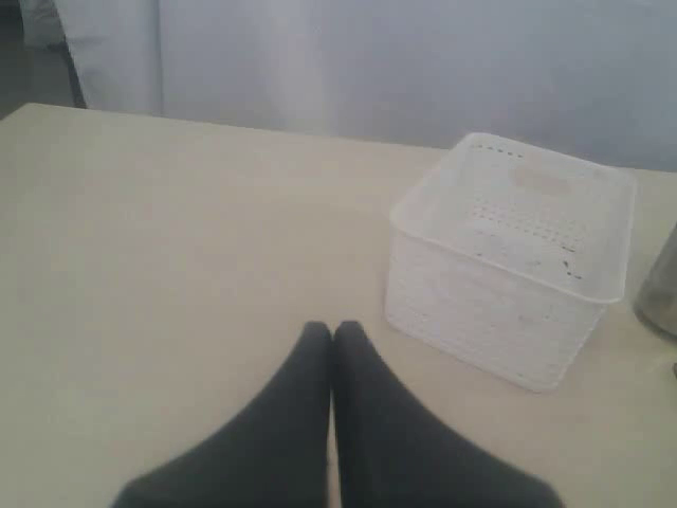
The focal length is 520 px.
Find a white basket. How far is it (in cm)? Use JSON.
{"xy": [511, 255], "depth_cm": 47.6}
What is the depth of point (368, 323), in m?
0.387
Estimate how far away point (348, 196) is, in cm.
54.0
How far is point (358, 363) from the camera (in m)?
0.094
